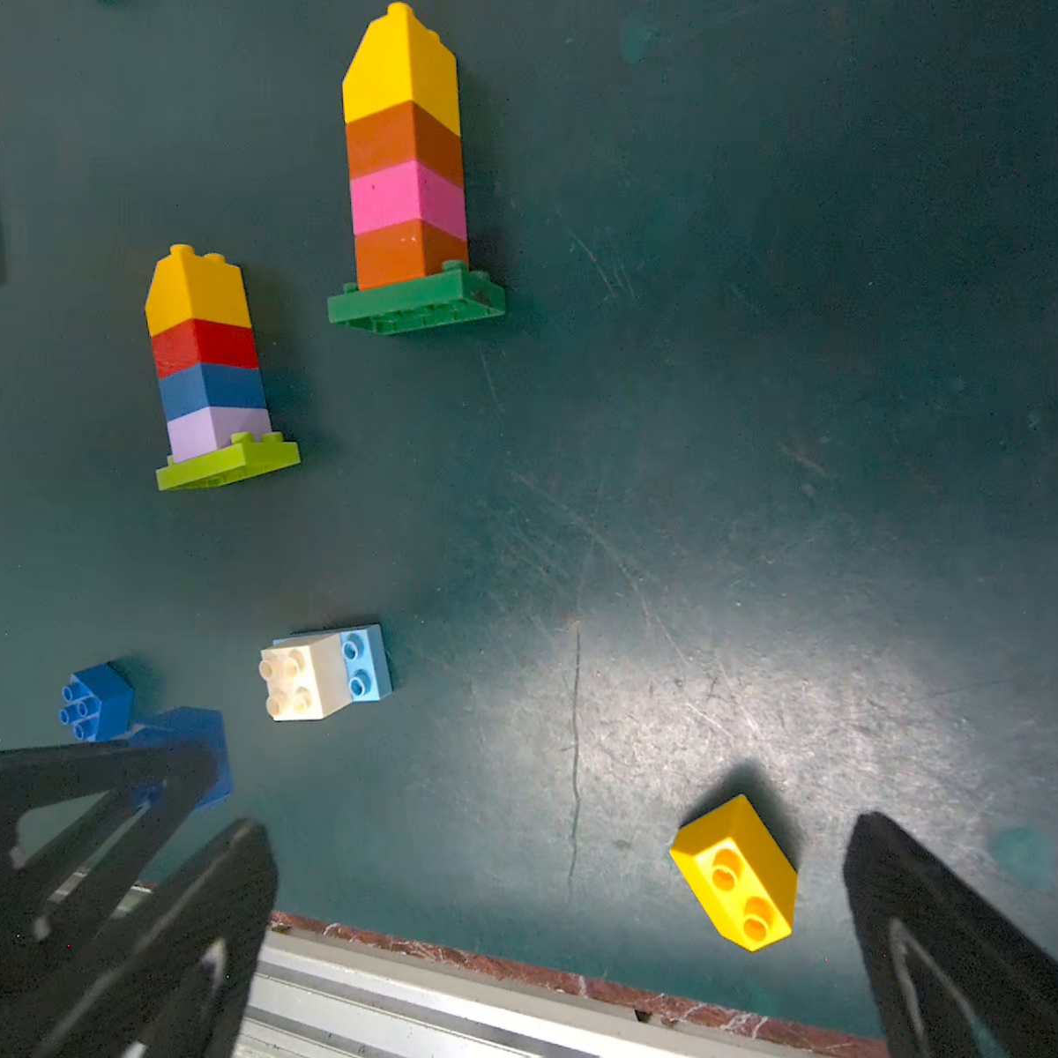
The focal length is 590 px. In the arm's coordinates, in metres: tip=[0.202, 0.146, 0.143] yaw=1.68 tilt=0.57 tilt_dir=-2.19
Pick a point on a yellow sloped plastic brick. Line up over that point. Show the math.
Yellow sloped plastic brick: pixel (401, 68)
Spot straight below the gripper: (712, 637)
Error right in the picture ≈ -0.108 m
Error up in the picture ≈ 0.189 m
Picture right, in the arm's axes = (cos(yaw), sin(yaw)) = (cos(1.68), sin(1.68)) = (-0.109, 0.994)
Picture up, in the arm's axes = (-sin(yaw), cos(yaw)) = (-0.994, -0.109)
Move = error right × picture right + error up × picture up = -0.108 × (-0.109, 0.994) + 0.189 × (-0.994, -0.109) = (-0.176, -0.128) m
Target = tip + move = (0.202, 0.146) + (-0.176, -0.128) = (0.026, 0.018) m
Length of the move = √((-0.176)² + (-0.128)²) = 0.218 m
Already lined up (within 0.02 m)? 0.218 ≥ 0.02, so no
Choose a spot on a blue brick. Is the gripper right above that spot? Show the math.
Blue brick: pixel (95, 714)
Spot straight below the gripper: (712, 637)
Error right in the picture ≈ -0.366 m
Error up in the picture ≈ -0.087 m
Picture right, in the arm's axes = (cos(yaw), sin(yaw)) = (cos(1.68), sin(1.68)) = (-0.109, 0.994)
Picture up, in the arm's axes = (-sin(yaw), cos(yaw)) = (-0.994, -0.109)
Move = error right × picture right + error up × picture up = -0.366 × (-0.109, 0.994) + (-0.087) × (-0.994, -0.109) = (0.126, -0.354) m
Target = tip + move = (0.202, 0.146) + (0.126, -0.354) = (0.328, -0.208) m
Length of the move = √(0.126² + (-0.354)²) = 0.376 m
Lined up (within 0.02 m)? 0.376 ≥ 0.02, so no
